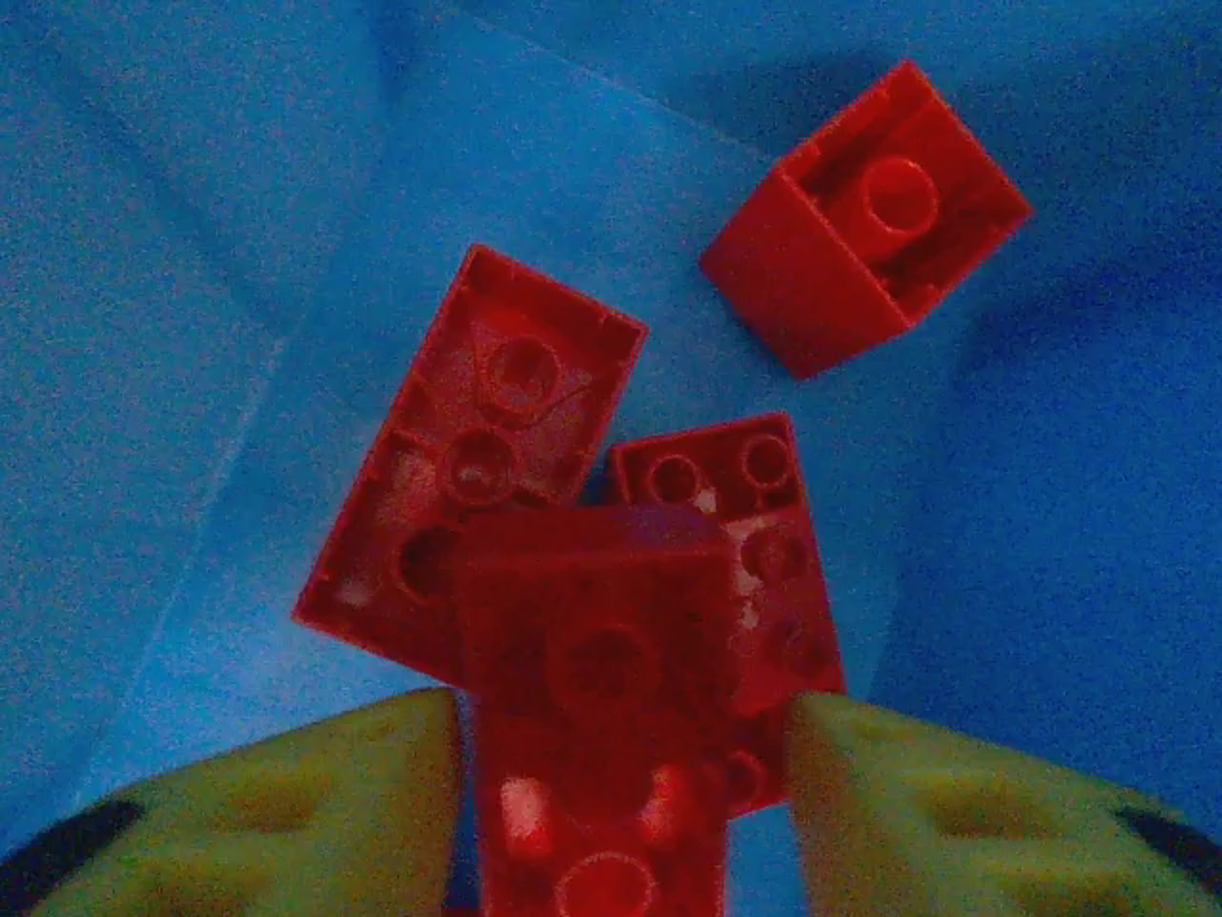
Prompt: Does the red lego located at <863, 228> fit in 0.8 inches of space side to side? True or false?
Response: False.

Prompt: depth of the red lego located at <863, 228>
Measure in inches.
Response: Around 4.5 inches.

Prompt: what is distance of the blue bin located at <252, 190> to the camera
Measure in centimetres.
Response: That's 10.3 centimetres.

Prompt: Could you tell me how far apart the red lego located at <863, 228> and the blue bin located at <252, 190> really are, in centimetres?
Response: Estimated: 9.0 centimetres.

